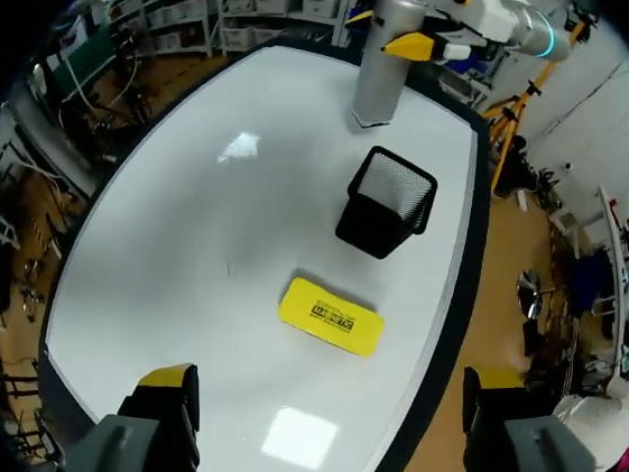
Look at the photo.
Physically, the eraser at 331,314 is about 0.110 metres in length.
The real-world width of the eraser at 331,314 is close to 0.048 metres.
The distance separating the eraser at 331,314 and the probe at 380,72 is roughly 0.270 metres.
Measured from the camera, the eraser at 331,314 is 0.242 metres away.
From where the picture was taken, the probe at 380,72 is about 0.185 metres away.
